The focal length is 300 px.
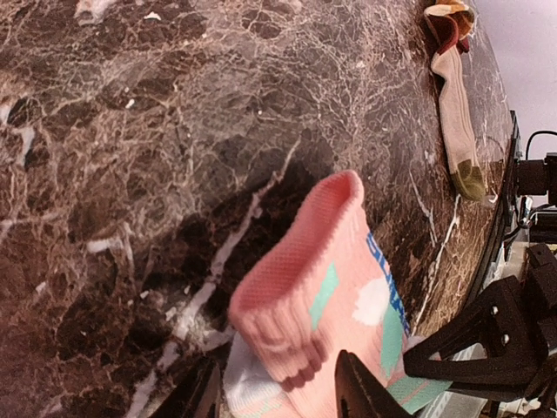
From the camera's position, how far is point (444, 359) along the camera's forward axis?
0.489 ft

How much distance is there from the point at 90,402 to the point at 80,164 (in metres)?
0.082

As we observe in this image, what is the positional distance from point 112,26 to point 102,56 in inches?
0.48

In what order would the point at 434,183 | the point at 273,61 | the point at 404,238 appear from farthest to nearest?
the point at 434,183, the point at 404,238, the point at 273,61

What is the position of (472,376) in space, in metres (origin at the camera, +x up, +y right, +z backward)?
(-0.090, 0.109, -0.119)

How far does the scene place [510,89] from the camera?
47.9 centimetres

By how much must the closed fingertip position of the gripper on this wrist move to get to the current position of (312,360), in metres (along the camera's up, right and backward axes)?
(0.000, 0.012, -0.004)

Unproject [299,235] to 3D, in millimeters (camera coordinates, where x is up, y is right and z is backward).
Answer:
(-8, 9, -97)

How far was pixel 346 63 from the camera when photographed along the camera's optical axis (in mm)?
145

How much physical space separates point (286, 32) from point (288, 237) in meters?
0.093

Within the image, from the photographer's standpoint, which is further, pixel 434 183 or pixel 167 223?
pixel 434 183

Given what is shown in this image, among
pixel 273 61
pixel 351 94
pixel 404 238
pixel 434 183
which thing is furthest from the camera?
pixel 434 183

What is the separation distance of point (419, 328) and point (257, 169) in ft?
0.617

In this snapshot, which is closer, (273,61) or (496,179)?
(273,61)

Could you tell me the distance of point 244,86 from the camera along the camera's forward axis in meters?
0.110

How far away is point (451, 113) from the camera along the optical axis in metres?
0.219

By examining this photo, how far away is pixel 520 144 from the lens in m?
0.475

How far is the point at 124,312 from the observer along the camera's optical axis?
86 millimetres

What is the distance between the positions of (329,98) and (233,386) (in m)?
0.133

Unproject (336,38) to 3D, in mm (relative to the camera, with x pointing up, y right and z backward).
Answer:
(92, 35, -140)

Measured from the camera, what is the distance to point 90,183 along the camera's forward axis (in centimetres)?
8.0

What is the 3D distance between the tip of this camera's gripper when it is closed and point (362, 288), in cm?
4.9

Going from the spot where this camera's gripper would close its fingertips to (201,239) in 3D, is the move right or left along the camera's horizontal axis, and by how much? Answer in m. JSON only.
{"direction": "left", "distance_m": 0.026}

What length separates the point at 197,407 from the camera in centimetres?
6.2

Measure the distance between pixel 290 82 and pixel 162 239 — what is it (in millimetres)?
84

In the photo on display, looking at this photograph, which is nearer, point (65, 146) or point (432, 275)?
point (65, 146)

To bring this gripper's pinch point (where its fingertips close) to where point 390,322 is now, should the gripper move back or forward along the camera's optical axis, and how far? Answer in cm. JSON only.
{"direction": "forward", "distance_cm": 4.9}
